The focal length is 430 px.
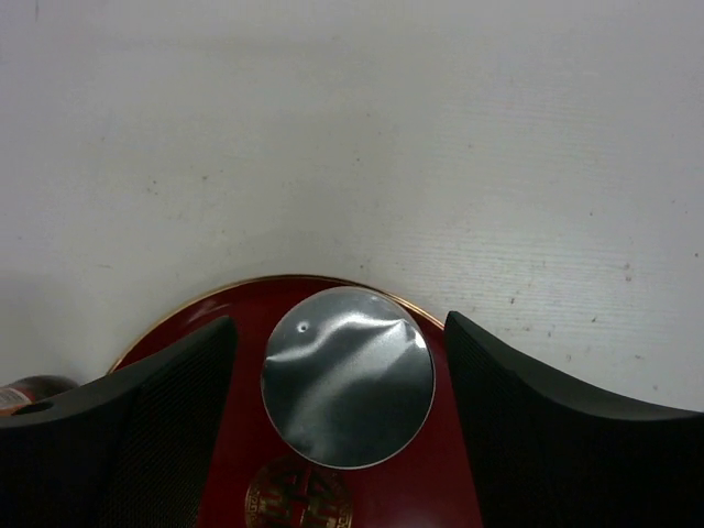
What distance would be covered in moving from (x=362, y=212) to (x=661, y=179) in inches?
8.01

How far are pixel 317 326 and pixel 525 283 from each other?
19.2cm

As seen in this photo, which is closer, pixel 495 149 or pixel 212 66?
pixel 495 149

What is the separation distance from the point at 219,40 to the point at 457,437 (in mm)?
339

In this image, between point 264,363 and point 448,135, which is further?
point 448,135

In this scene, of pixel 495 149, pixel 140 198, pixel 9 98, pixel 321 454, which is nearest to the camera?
pixel 321 454

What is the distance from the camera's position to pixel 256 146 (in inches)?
12.58

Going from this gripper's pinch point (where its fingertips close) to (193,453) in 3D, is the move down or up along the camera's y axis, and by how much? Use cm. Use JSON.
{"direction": "down", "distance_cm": 2.9}

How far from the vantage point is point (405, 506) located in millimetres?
272

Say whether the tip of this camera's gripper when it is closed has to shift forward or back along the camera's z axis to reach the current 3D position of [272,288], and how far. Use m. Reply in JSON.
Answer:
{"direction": "forward", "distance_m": 0.138}

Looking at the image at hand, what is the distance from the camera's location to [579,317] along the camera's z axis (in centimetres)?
28.1

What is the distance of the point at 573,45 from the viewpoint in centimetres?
30.8

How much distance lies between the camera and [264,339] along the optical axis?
296 mm

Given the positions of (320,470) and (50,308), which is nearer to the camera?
(320,470)

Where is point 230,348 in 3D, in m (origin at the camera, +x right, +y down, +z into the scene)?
(-0.041, 0.027, 0.144)

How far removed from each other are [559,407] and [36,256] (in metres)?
0.375

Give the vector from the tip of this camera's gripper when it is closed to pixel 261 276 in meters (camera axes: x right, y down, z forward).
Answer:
(-0.060, -0.013, 0.156)

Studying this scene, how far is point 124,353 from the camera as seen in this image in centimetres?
28.0

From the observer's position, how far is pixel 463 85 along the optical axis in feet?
1.021

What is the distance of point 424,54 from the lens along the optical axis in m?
0.317

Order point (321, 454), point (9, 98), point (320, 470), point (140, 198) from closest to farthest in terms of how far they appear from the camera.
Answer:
point (321, 454) < point (320, 470) < point (140, 198) < point (9, 98)

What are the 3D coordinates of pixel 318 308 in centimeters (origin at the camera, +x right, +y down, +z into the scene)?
(-1.2, 1.3, 14.3)

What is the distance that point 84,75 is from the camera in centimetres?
34.3

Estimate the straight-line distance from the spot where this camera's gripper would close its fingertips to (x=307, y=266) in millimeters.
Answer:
157

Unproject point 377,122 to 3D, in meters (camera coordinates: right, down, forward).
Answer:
(0.017, -0.105, 0.313)

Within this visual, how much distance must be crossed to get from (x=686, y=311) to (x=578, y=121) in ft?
0.475

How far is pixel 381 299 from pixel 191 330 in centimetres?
19.6
